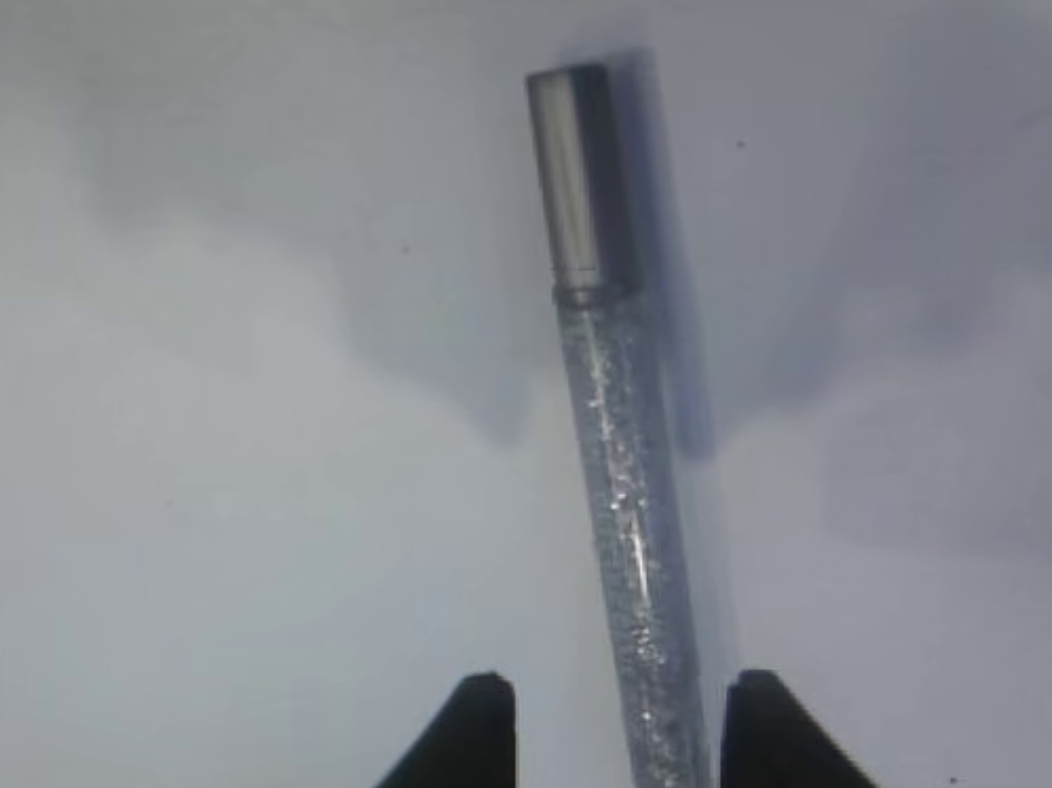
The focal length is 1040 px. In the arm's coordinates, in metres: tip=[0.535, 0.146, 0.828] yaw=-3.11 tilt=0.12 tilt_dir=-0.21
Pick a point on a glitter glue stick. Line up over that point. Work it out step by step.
Glitter glue stick: at (617, 463)
Where the gripper would land: (648, 563)
Error right in the picture ≈ -0.005 m
Error up in the picture ≈ 0.017 m
Picture right, in the arm's axes = (cos(yaw), sin(yaw)) = (cos(-3.11), sin(-3.11)) = (-1.000, -0.032)
Picture up, in the arm's axes = (-sin(yaw), cos(yaw)) = (0.032, -1.000)
Move = error right × picture right + error up × picture up = -0.005 × (-1.000, -0.032) + 0.017 × (0.032, -1.000) = (0.006, -0.017) m
New position = tip + move = (0.535, 0.146) + (0.006, -0.017) = (0.541, 0.129) m
Length of the move = √(0.006² + (-0.017)²) = 0.018 m
Lined up to begin with (within 0.02 m)? 0.018 < 0.02, so yes
